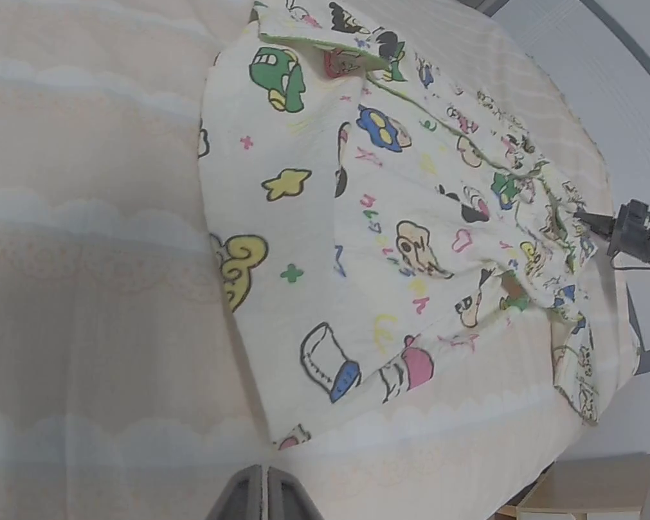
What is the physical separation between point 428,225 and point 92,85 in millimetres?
214

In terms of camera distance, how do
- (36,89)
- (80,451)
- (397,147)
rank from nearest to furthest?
1. (80,451)
2. (36,89)
3. (397,147)

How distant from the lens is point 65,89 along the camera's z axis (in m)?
0.117

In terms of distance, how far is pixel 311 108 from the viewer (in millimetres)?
194

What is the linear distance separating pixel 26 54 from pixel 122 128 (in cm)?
7.4

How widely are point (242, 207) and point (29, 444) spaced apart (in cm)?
11.9

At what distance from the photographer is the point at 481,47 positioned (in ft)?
2.476

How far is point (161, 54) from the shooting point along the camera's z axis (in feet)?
0.524

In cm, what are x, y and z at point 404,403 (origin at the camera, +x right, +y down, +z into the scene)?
(4.1, 7.0, 15.6)

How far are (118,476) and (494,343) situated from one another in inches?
9.54

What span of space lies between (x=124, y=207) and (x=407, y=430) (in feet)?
0.532

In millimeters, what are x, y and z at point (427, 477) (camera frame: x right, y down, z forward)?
(57, 109, 149)

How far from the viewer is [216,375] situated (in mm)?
109

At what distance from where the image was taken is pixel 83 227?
10.0 centimetres

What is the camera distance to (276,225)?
0.448 feet

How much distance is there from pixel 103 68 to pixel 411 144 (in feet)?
0.740

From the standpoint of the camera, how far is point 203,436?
9.7 cm

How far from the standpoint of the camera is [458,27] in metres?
0.773

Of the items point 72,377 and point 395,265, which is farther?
point 395,265

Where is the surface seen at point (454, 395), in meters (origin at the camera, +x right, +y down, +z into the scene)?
(0.077, 0.076, 0.181)

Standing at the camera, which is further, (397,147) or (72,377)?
(397,147)

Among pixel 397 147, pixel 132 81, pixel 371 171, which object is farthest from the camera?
pixel 397 147

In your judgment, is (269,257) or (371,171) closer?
(269,257)
